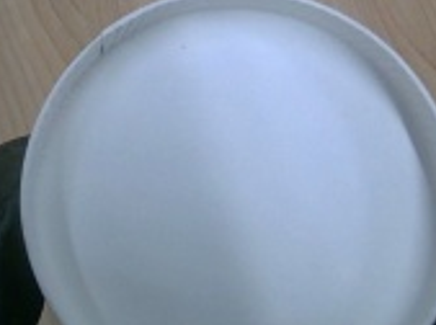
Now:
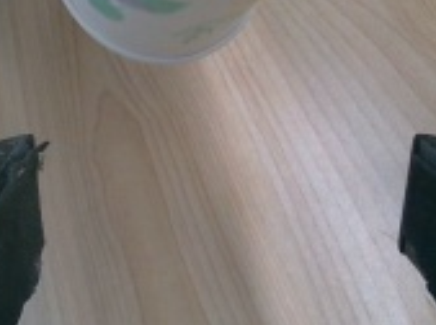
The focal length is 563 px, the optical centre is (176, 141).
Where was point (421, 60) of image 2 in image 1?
hidden
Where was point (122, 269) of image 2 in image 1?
out of view
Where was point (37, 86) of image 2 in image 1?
out of view
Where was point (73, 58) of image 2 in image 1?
out of view
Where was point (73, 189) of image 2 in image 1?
out of view
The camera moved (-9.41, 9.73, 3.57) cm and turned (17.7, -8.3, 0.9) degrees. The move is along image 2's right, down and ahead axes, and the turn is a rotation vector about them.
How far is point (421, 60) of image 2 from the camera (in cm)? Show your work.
Match in image 1: hidden, so can't triangulate
Estimated depth ≈ 23.1 cm
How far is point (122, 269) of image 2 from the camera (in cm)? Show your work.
Match in image 1: out of view, so can't triangulate
Estimated depth ≈ 20.5 cm
